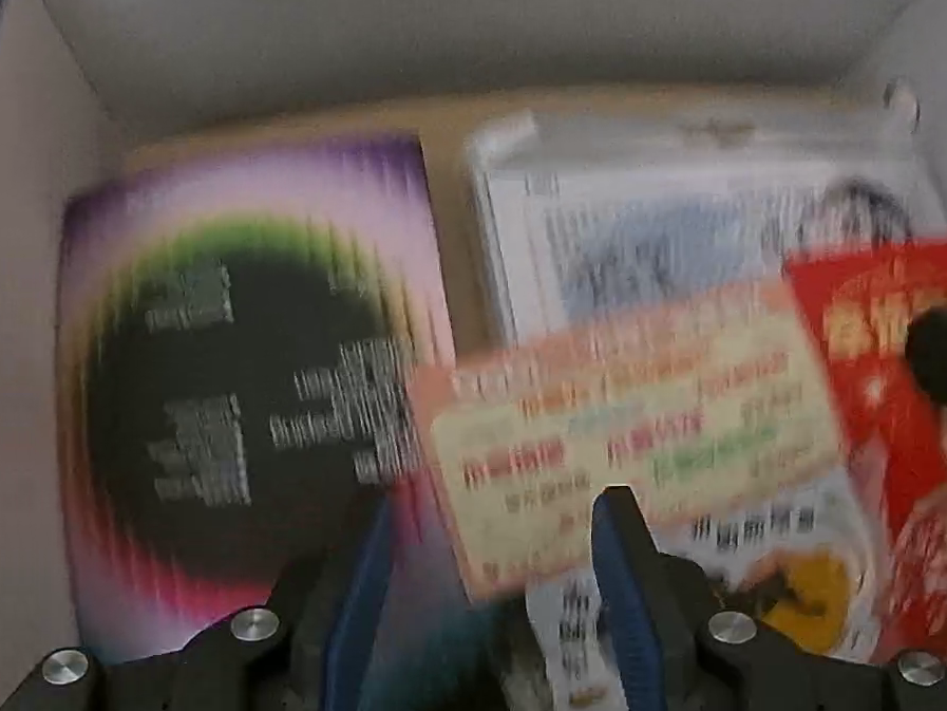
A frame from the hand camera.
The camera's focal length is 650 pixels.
(1) I'm about to grab the orange card @ (627, 410). How wide is it? In cm, please. Reply in plain English.
Solution: Around 5.4 cm across.
(2) How far into the scene is the plastic-wrapped white-and-blue pack @ (680, 199), counting from the camera? In cm, please. Reply in plain English.
Solution: I'd say 18.2 cm.
(3) how far apart the red packet @ (944, 496) and the purple-and-black booklet @ (237, 390)
In cm, please. Reply in plain English.
Solution: The distance is about 20.5 cm.
(4) I'd like the distance from the camera to the purple-and-black booklet @ (237, 390). In cm, please. Reply in plain English.
Solution: About 14.9 cm from the camera.
